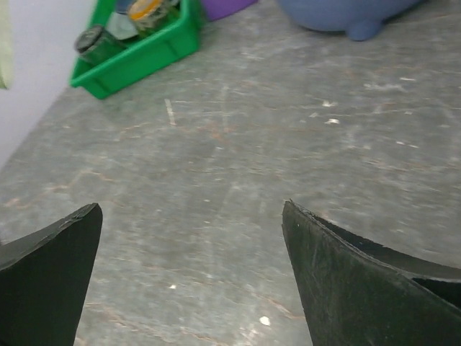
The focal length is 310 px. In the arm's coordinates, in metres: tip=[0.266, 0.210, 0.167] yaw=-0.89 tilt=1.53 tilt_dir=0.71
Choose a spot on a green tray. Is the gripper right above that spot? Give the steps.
Green tray: pixel (160, 50)
Going straight down, the gripper lands at: (281, 291)
Gap right in the picture ≈ -0.120 m
Gap up in the picture ≈ 0.380 m
Picture right, in the arm's axes = (cos(yaw), sin(yaw)) = (cos(-0.89), sin(-0.89)) = (0.629, -0.777)
Picture up, in the arm's axes = (-sin(yaw), cos(yaw)) = (0.777, 0.629)
Move = gap right × picture right + gap up × picture up = -0.120 × (0.629, -0.777) + 0.380 × (0.777, 0.629) = (0.220, 0.332) m
New position = tip + move = (0.266, 0.210) + (0.220, 0.332) = (0.486, 0.542) m
Length of the move = √(0.220² + 0.332²) = 0.398 m
Lined up (within 0.02 m)? 0.398 ≥ 0.02, so no
